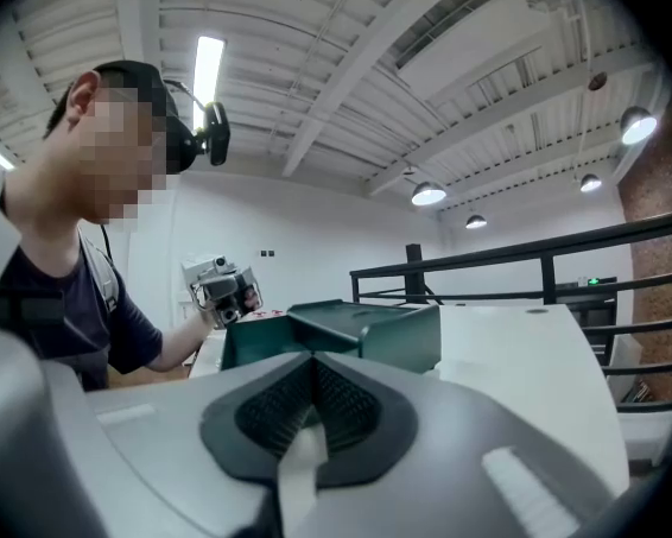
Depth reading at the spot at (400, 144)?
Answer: Somewhere near 2.31 metres.
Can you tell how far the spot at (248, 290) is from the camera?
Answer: I'd estimate 0.30 metres.
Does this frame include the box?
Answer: yes
